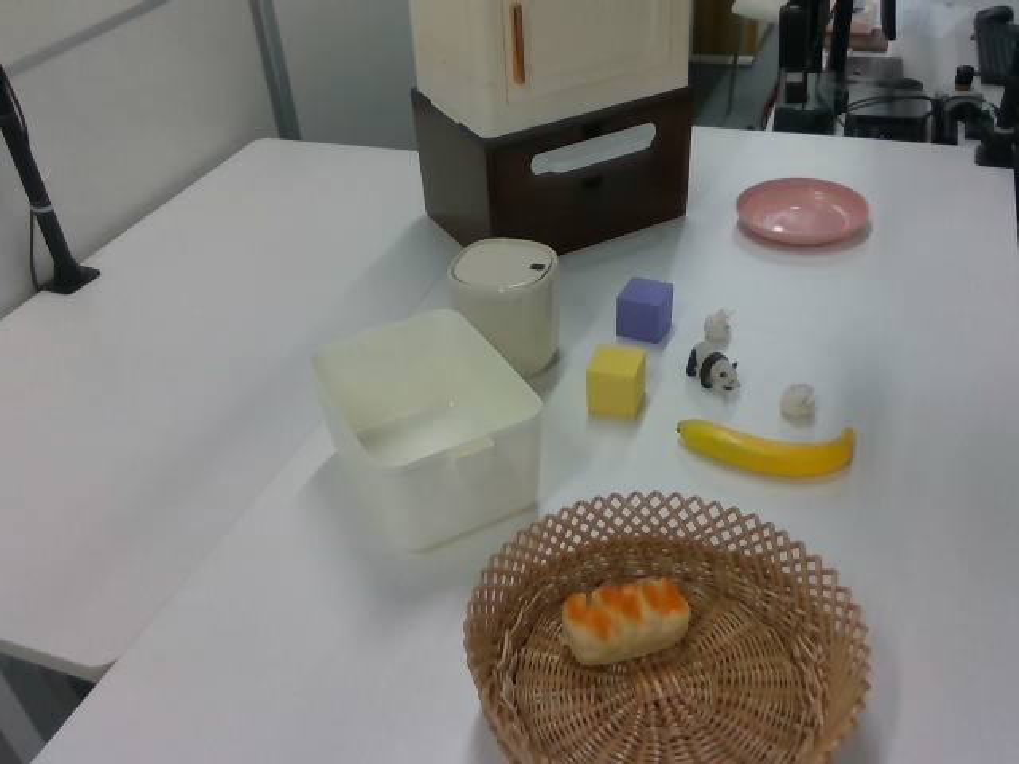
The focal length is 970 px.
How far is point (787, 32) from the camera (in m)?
0.957
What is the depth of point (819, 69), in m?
1.077
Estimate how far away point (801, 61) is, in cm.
96.4
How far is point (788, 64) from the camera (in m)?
0.971
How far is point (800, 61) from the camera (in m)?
0.965
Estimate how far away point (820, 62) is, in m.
1.072
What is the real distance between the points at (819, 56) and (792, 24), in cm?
13.4
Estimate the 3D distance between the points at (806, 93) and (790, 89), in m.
0.018
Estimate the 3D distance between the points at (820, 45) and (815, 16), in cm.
8.8
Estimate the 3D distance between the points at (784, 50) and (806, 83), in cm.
5.2
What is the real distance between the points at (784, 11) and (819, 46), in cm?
13.3
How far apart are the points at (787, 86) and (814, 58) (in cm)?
9.4
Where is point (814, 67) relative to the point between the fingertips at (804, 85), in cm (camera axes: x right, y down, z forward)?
1.9, -2.8, 2.7
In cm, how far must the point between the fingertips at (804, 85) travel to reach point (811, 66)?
4.4
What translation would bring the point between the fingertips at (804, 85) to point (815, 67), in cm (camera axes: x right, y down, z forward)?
2.0, -2.8, 2.7
